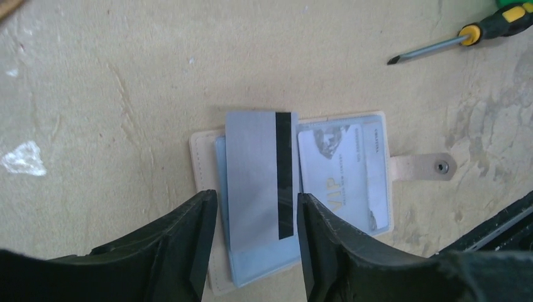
closer to fingertips, the white credit card @ (341, 144) vs the screwdriver @ (511, 20) - the white credit card
